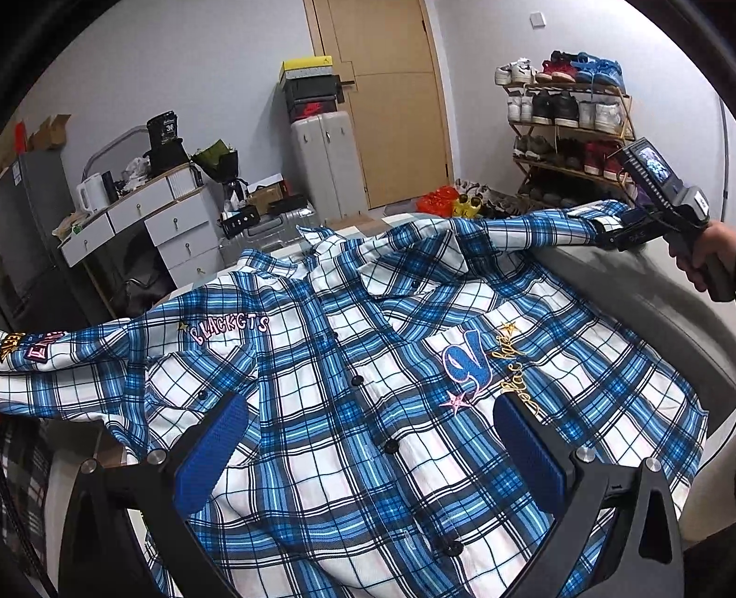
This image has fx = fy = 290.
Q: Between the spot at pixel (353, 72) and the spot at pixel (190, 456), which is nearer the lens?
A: The spot at pixel (190, 456) is closer to the camera.
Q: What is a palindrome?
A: A palindrome is a word or phrase that reads the same forwards and backwards.
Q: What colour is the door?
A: Light brown
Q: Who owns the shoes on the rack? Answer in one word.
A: Unknown
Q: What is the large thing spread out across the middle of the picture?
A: It is a plaid shirt.
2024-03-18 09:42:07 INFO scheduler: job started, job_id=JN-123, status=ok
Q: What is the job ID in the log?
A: The job ID is JN-123.
